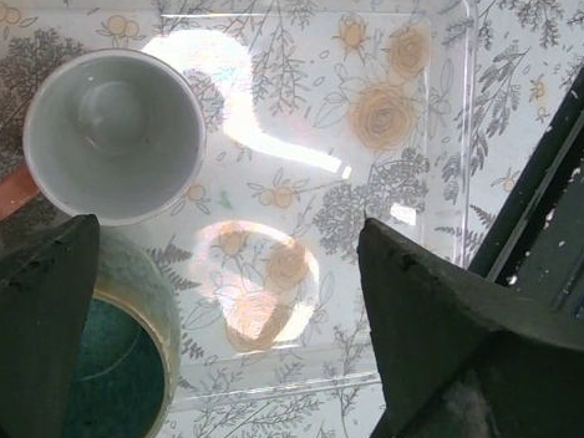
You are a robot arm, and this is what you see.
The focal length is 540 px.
Suppose a fan blew on the white-lined mug @ column 113, row 137 from the side that faces the centre of the picture. Which way would it get pushed, right or left?
Answer: left
Printing this photo line by line beginning at the top, would the teal-glazed mug @ column 120, row 367 start printing later than the white-lined mug @ column 113, row 137?
Answer: yes
If the gripper moved sideways into the white-lined mug @ column 113, row 137, which side of the gripper, left or right, would trail behind the contact, as the camera sees it?
Answer: right
A vertical line starts at the photo's centre and slides sideways. To cross the teal-glazed mug @ column 120, row 367 before reaching a side edge, which way should it slide, left or right?
Answer: left
